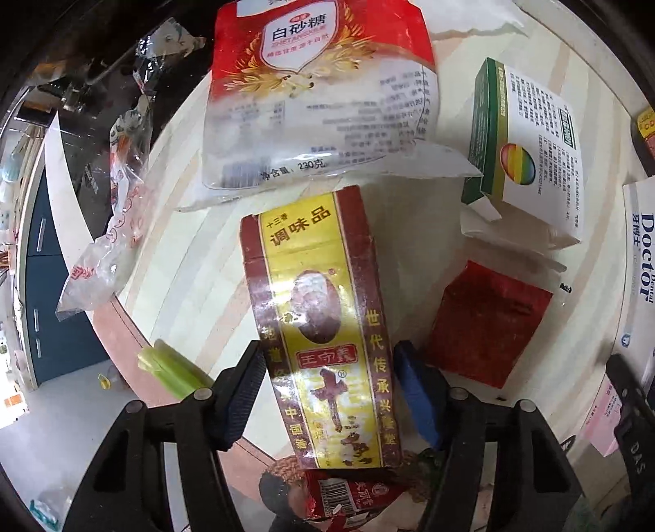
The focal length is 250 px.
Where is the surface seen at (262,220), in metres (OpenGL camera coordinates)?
(-0.032, 0.026, -0.110)

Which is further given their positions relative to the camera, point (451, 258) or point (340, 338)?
point (451, 258)

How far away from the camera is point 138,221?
186 mm

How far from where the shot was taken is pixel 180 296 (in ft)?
0.609

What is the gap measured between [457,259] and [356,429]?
11.8 cm

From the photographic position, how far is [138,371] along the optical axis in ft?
0.657

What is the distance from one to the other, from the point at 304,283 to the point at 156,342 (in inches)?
7.48

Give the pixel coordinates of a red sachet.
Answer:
(486, 323)

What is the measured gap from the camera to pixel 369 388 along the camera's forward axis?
10.5 centimetres

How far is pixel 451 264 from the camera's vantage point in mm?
149

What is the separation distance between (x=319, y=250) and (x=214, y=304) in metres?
0.119

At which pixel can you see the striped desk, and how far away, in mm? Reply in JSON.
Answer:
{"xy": [196, 254], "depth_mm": 179}

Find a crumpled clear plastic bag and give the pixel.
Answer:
(110, 228)

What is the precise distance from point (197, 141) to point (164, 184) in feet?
0.159

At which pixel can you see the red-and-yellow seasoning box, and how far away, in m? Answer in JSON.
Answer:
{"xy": [323, 327], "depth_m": 0.107}

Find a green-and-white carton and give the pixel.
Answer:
(528, 155)

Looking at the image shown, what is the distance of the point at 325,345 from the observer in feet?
0.353

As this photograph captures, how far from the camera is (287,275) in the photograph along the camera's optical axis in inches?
4.33

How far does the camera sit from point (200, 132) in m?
0.169

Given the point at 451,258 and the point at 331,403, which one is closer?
the point at 331,403

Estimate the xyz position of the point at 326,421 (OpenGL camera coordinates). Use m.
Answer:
(-0.003, -0.072, -0.112)

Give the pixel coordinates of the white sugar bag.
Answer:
(319, 94)

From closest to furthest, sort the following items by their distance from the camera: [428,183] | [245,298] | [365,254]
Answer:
[365,254], [428,183], [245,298]
